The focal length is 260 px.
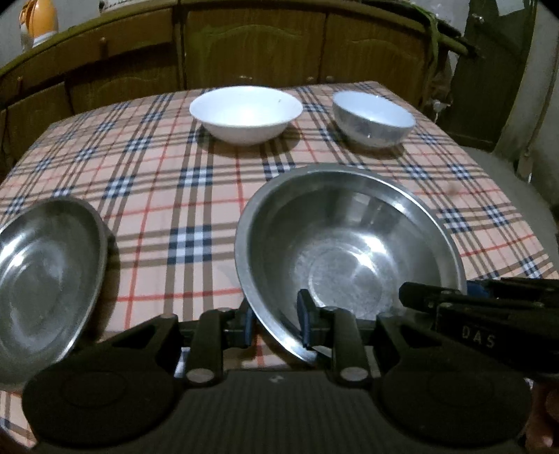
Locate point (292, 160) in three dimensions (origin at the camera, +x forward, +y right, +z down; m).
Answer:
(0.314, 0.017, -0.097)

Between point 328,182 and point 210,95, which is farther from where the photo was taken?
point 210,95

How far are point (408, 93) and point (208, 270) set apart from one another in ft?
2.725

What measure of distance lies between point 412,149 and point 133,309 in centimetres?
43.3

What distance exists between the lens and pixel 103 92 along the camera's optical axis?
0.537 meters

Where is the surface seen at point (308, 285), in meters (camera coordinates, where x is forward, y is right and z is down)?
(0.184, 0.021, 0.033)

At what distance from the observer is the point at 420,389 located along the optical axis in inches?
1.94

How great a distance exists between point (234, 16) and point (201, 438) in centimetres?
73.5

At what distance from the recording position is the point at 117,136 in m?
0.344

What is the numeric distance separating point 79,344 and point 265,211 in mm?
180

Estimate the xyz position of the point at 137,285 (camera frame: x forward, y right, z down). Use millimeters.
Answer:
(189, -116, 38)

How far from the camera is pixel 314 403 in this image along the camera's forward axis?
5.1 centimetres

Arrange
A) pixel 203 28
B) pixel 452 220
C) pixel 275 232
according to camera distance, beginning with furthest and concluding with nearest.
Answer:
pixel 203 28, pixel 452 220, pixel 275 232

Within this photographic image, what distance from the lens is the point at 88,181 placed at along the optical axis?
27.0cm

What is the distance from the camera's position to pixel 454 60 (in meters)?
0.947

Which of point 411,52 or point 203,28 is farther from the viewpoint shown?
point 411,52

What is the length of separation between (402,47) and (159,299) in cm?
84.5

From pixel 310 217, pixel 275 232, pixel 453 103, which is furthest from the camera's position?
pixel 453 103

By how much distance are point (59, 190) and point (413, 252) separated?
420mm

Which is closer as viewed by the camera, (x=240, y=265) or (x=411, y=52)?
(x=240, y=265)

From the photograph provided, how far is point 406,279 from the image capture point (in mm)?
185

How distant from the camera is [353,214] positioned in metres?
0.210

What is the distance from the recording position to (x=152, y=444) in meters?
0.034
